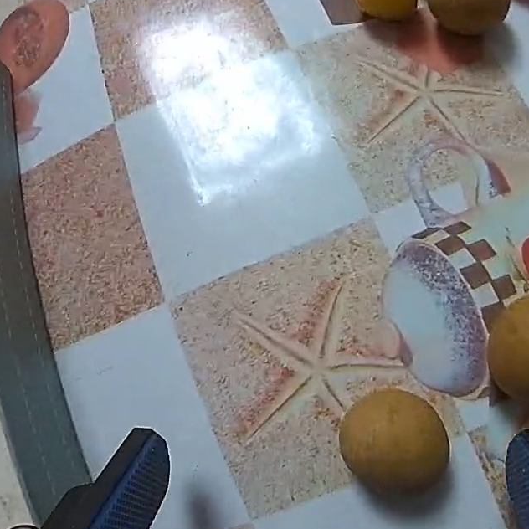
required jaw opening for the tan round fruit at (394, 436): 2.4 centimetres
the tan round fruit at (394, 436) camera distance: 11.3 centimetres
